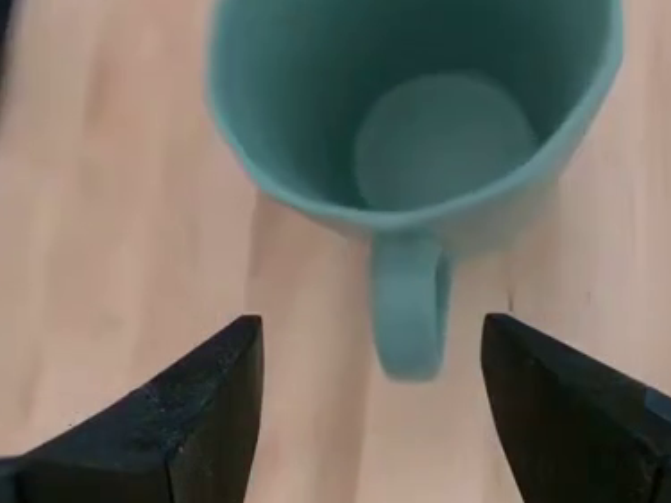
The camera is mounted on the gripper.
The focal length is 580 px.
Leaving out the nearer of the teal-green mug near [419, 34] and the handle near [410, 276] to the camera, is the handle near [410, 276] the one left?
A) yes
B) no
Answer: B)
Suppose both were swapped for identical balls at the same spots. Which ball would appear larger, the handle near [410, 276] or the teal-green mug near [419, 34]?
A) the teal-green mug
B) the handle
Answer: B)
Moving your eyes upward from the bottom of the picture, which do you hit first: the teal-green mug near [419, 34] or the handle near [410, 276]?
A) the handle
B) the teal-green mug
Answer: A)
